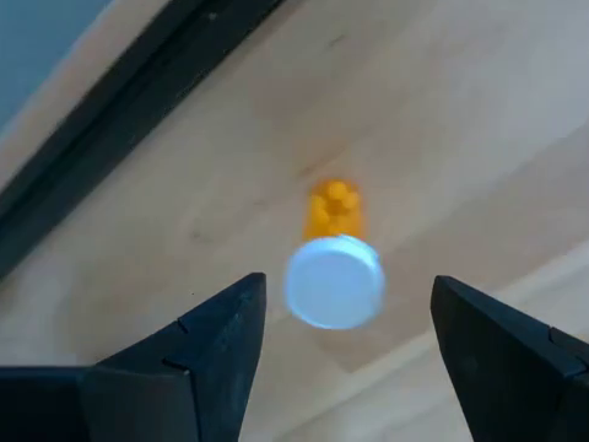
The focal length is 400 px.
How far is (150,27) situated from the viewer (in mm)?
139

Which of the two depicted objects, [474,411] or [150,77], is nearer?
[474,411]

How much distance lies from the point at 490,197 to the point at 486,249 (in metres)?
0.025

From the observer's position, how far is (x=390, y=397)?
211 mm

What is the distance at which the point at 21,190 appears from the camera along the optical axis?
169mm

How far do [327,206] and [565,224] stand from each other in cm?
10.3

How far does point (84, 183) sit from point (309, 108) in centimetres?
9.8

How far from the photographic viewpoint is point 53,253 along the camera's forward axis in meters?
0.194

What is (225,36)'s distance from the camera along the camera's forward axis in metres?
0.141

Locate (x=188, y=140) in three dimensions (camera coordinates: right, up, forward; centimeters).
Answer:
(-4.3, 3.3, 16.6)

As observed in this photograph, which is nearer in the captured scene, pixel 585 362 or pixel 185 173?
pixel 585 362

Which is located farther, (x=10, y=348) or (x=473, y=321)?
(x=10, y=348)

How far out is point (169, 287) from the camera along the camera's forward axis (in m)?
0.195

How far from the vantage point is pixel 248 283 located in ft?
0.313

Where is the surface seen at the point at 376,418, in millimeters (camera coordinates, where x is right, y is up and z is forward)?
(46, -110, 218)

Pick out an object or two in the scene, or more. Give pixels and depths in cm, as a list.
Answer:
- black frame rail (103, 135): 15.7 cm

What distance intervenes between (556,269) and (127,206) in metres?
0.195

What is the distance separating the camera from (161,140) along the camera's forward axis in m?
0.167
